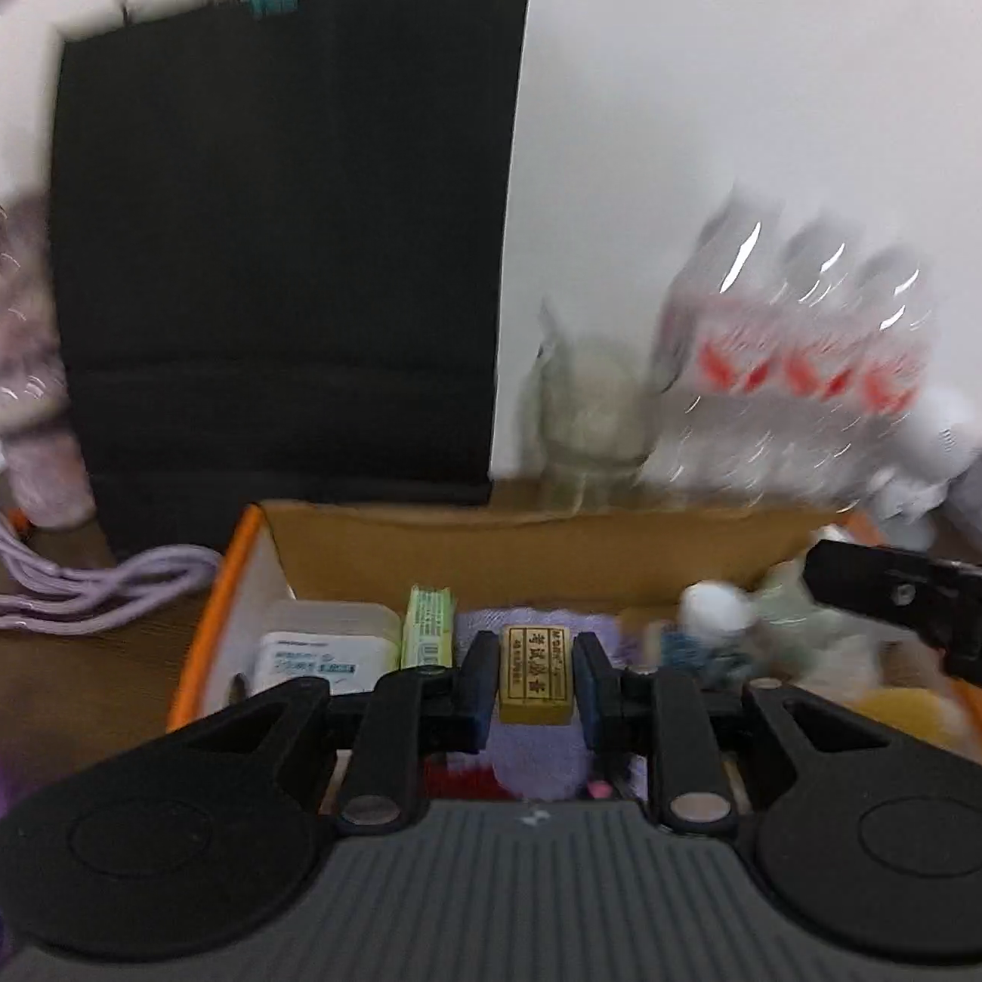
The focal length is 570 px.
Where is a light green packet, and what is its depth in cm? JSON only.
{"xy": [429, 625], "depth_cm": 23.1}
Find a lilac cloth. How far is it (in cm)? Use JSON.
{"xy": [541, 762], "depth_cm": 22.5}
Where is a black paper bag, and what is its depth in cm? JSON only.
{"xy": [283, 251], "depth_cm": 21.7}
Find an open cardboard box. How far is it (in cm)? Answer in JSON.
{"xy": [509, 545], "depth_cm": 27.5}
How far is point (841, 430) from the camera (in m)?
0.355
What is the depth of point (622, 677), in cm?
10.3
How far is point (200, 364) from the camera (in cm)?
24.1
